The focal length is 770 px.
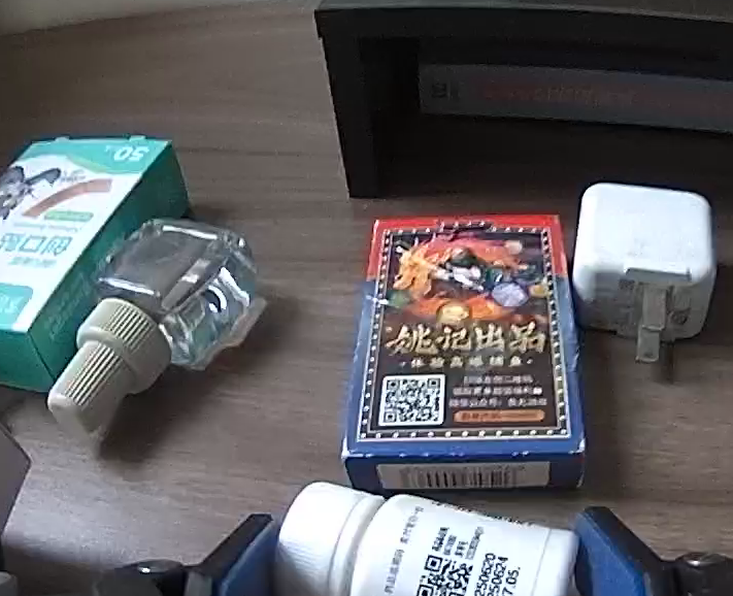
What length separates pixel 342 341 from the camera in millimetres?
234

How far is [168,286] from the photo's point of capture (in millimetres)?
221

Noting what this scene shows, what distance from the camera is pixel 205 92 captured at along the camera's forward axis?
373mm

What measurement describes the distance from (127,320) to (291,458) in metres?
0.061

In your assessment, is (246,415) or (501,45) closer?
(246,415)

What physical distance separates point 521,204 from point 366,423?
121mm

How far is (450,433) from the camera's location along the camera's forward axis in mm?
180

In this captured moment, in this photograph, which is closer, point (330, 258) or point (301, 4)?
point (330, 258)

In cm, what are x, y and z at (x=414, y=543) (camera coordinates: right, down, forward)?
(0.8, 4.1, 12.5)

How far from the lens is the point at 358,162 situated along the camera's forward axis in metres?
0.276

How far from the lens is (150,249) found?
235 millimetres

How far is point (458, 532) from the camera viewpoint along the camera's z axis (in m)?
0.126

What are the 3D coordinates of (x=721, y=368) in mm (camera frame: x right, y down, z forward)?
(102, 20, 205)

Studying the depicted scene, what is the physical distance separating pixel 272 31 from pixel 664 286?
296 mm

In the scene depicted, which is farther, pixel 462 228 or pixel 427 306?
pixel 462 228

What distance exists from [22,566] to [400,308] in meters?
0.129

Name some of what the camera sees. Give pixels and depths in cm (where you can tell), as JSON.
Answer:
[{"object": "white plug adapter", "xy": [642, 252], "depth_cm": 20.5}, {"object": "black riser", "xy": [627, 56]}, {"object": "white pill bottle", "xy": [441, 582], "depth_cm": 12.1}, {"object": "clear bottle", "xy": [173, 293]}, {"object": "green carton", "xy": [50, 241], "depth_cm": 23.9}, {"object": "card deck", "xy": [467, 344], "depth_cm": 19.9}]

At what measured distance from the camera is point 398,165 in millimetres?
300
